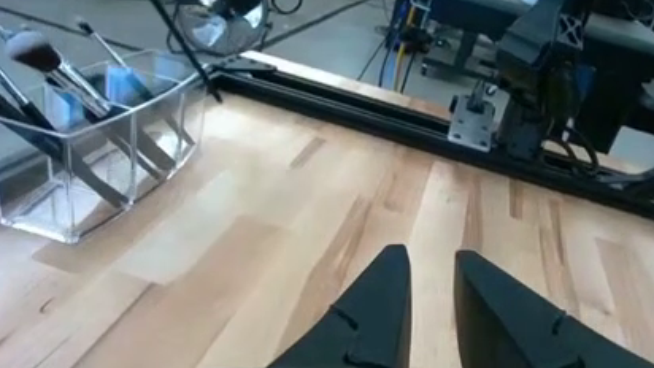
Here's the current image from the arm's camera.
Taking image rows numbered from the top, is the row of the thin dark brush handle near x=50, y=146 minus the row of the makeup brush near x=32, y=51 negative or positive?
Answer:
Positive
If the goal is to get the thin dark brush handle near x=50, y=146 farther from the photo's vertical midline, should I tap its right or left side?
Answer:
Right
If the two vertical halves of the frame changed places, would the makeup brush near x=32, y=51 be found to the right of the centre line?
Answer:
Yes
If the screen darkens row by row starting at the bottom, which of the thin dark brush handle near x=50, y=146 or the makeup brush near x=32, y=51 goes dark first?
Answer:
The thin dark brush handle
